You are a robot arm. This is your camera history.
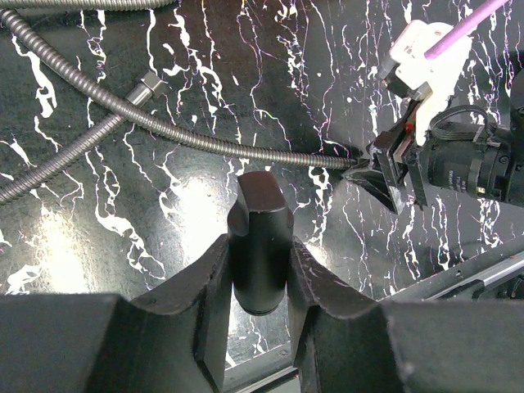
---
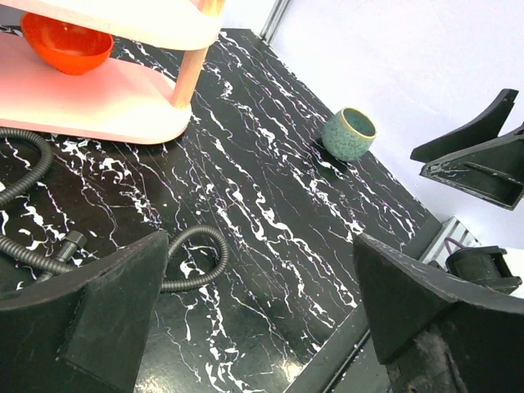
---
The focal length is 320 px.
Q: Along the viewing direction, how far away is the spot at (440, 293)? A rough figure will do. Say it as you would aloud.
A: eighty-two millimetres
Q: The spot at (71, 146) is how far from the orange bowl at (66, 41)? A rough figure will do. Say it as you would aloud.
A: one hundred sixty millimetres
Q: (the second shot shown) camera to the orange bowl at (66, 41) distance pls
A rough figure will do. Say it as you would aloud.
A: four hundred sixty-five millimetres
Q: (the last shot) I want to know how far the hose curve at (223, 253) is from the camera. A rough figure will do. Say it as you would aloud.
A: four hundred forty-five millimetres
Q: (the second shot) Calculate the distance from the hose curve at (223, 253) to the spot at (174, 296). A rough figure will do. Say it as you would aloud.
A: eighty-eight millimetres
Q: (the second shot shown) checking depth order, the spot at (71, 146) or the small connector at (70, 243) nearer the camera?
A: the small connector at (70, 243)
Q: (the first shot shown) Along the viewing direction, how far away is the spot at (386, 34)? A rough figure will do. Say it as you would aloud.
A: four hundred millimetres
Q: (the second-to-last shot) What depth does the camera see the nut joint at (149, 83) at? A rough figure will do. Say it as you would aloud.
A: two hundred seventy-eight millimetres
